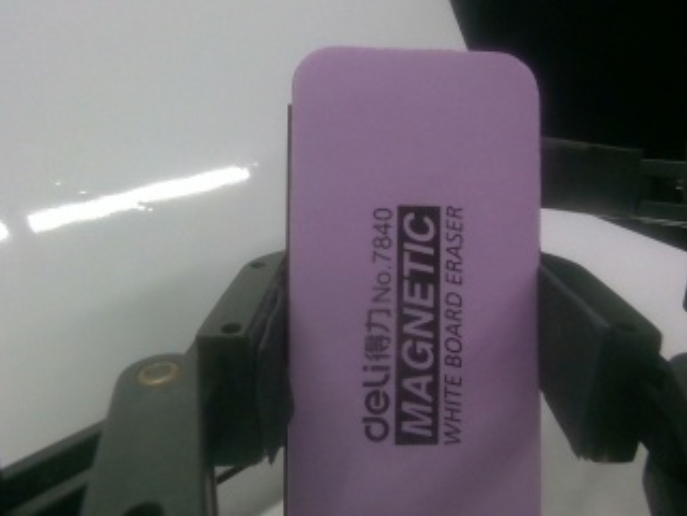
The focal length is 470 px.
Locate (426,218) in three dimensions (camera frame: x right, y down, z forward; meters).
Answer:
(0.015, -0.007, 0.084)

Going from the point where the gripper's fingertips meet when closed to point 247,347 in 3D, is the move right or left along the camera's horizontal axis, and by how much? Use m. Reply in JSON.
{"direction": "left", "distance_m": 0.028}

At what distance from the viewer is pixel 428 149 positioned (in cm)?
8.4

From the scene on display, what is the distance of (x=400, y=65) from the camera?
0.274ft

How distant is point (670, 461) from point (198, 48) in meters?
0.205

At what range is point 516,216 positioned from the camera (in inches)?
3.30

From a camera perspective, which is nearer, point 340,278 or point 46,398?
point 340,278

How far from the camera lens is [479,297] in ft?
0.273

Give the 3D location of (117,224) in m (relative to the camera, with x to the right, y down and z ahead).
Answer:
(-0.078, -0.012, 0.164)

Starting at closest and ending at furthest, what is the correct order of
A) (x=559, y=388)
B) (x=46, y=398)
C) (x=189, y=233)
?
(x=559, y=388), (x=46, y=398), (x=189, y=233)

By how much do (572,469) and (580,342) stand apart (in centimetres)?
18.0

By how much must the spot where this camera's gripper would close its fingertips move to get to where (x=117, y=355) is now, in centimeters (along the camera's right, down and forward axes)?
(-8.9, 2.5, 4.3)

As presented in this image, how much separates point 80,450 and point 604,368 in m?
0.074

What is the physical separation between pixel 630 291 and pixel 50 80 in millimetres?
387

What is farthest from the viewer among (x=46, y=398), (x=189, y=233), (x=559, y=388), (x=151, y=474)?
(x=189, y=233)

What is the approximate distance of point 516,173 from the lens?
84mm

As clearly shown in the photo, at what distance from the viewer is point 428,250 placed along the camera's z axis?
84 millimetres

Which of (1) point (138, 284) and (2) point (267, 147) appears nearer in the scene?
(1) point (138, 284)

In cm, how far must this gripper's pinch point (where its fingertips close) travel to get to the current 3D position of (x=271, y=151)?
11.5

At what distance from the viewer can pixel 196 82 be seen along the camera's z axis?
191mm

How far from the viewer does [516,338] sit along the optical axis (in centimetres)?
8.3

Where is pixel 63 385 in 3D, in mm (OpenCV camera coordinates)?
(-86, 39, 146)

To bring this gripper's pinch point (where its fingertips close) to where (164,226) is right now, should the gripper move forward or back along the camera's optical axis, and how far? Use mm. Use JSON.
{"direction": "forward", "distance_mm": 60}

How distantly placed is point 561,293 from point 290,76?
0.180 metres

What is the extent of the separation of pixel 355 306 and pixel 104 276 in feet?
0.364

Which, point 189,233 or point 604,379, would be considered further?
point 189,233

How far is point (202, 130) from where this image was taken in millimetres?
189
